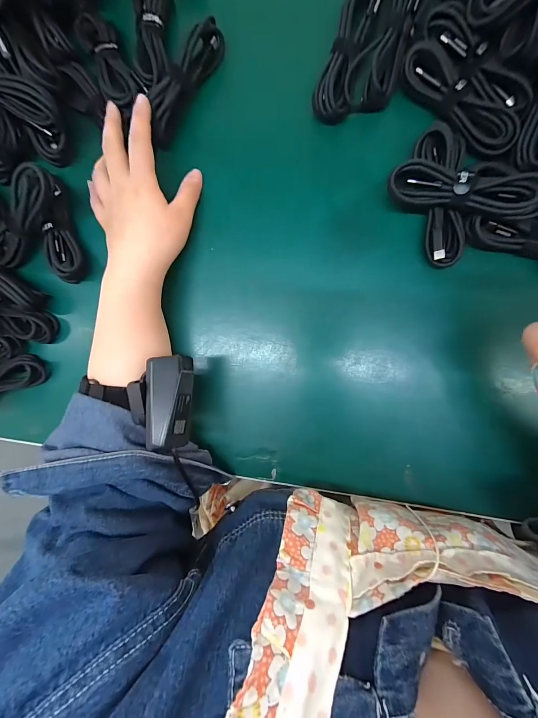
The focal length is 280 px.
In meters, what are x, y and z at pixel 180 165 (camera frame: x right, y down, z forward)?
(-0.085, -0.184, 0.271)

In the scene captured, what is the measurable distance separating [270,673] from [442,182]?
0.336 meters

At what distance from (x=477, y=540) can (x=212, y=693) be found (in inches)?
8.01

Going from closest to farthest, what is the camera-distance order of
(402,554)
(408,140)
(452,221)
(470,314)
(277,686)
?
1. (277,686)
2. (402,554)
3. (452,221)
4. (408,140)
5. (470,314)

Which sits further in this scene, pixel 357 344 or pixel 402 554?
pixel 357 344

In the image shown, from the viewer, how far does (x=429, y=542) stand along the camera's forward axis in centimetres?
20.8

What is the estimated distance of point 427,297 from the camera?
0.352 meters

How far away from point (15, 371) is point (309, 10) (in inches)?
18.15

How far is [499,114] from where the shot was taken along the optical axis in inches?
9.20

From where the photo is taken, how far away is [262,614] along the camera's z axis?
15.4 cm

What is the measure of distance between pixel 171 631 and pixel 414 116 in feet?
1.445

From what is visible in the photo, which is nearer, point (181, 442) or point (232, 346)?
point (181, 442)

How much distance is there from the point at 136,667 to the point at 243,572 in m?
0.068

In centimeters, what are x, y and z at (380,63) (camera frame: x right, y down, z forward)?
(9.6, -25.4, 24.5)

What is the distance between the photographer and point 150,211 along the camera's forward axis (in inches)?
9.51

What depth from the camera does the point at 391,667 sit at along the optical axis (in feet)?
0.462

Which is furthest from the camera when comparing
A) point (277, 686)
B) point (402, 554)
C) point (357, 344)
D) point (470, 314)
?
point (357, 344)

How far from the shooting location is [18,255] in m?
0.291

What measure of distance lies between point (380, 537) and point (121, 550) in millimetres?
185

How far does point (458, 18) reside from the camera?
0.229 metres

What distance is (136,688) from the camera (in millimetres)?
143

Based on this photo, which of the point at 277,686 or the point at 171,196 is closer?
the point at 277,686

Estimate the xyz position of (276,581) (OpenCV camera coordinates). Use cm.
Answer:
(0.5, 14.3, 18.4)
